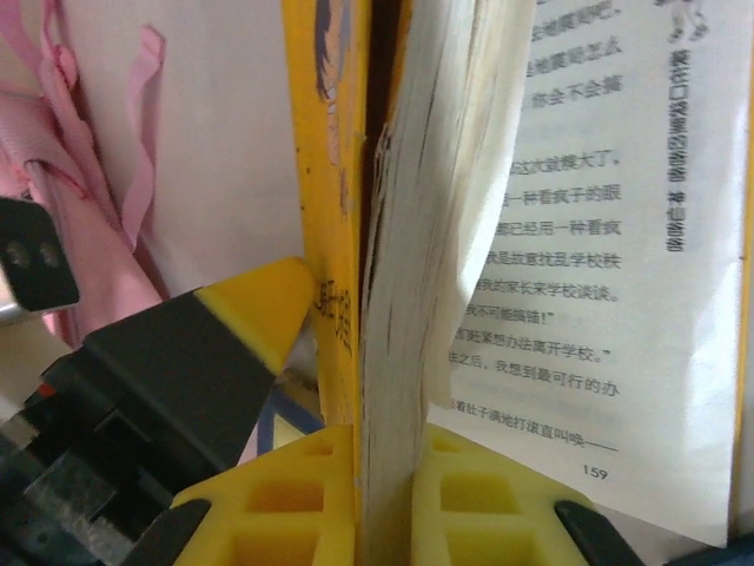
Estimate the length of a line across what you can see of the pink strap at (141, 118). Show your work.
True size ≈ 14.5 cm
Edges: (133, 248), (148, 28)
Size in pixels = √((148 − 133)² + (248 − 28)²) = 221 px
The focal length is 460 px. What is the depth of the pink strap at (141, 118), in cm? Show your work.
Depth = focal length × true size / size in pixels = 460 × 14.5 / 221 = 30.2 cm
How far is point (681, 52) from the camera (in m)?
0.102
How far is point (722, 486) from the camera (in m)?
0.113
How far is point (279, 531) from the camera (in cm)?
5.9
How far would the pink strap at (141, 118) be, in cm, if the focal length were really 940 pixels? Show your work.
Depth = focal length × true size / size in pixels = 940 × 14.5 / 221 = 61.7 cm
